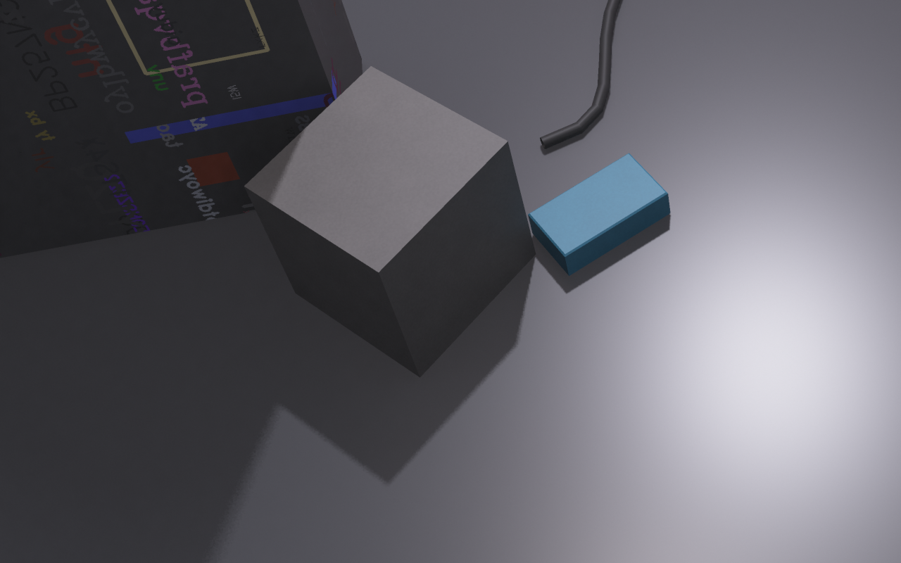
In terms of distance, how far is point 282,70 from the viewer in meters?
0.42

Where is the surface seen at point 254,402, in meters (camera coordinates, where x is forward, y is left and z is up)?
(0.429, 0.055, -0.034)

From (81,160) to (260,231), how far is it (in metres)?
0.06

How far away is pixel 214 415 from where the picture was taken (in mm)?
429

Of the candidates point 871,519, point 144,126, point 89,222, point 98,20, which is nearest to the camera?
point 871,519

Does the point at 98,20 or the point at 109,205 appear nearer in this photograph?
the point at 98,20

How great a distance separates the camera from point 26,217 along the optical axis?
46.2cm

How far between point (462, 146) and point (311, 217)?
0.142 feet

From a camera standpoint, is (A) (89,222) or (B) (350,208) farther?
(A) (89,222)

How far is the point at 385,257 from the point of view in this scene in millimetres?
385

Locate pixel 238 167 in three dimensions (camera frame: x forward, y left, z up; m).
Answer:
(0.451, 0.062, 0.034)

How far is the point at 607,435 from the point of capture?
1.318 ft

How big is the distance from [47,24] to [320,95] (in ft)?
0.25

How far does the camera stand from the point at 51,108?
0.43 m

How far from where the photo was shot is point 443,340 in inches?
16.67

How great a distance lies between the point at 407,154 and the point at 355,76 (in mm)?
82

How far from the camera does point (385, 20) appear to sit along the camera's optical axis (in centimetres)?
50.6
